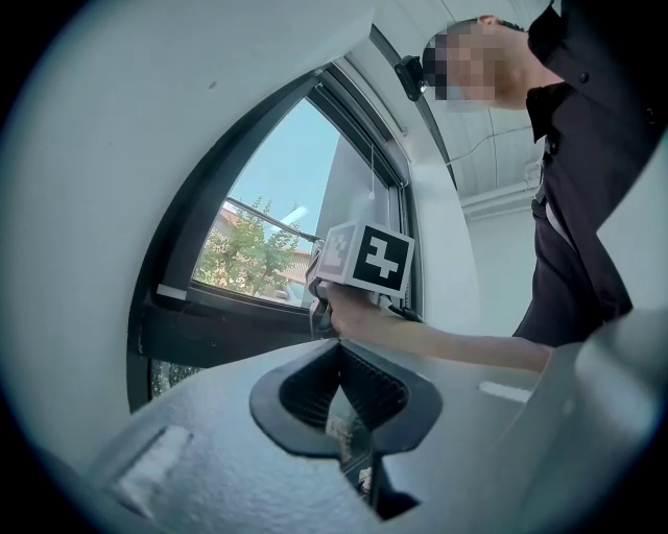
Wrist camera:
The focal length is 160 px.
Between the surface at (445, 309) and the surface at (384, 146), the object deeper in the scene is the surface at (384, 146).
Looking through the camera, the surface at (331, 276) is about 15.4cm away.
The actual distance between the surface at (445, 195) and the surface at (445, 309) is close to 56.6cm.
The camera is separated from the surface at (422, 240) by 70.3cm.
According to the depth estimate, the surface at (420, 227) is 72.5cm from the camera.
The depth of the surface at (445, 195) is 68.0cm.
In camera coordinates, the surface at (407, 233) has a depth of 70.1cm.
